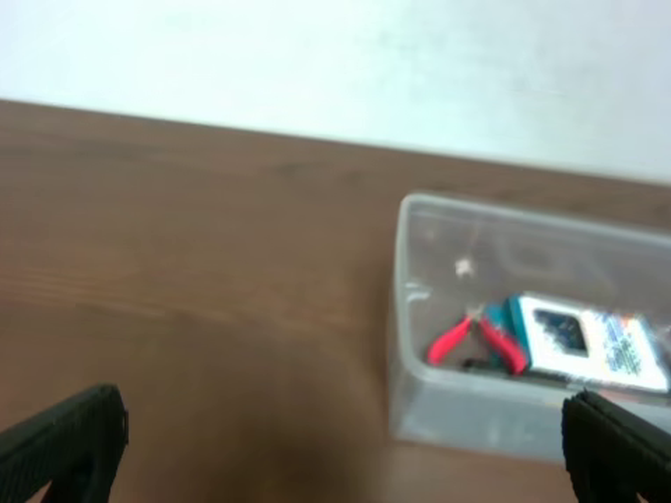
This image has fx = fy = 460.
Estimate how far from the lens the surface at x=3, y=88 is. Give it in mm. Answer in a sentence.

In camera coordinates, the surface at x=3, y=88 has a depth of 599mm.

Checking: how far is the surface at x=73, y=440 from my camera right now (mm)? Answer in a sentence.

The distance between the lens and the surface at x=73, y=440 is 80mm.

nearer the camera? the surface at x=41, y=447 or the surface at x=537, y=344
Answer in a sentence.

Comparing the surface at x=41, y=447 and the surface at x=537, y=344, the smaller distance from the camera belongs to the surface at x=41, y=447.

